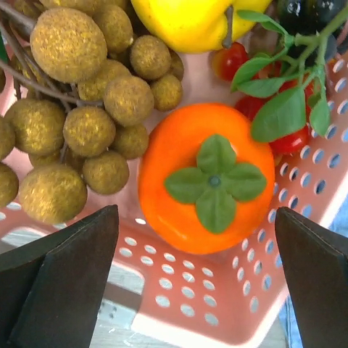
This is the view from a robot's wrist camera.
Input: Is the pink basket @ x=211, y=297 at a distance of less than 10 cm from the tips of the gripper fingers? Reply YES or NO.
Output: YES
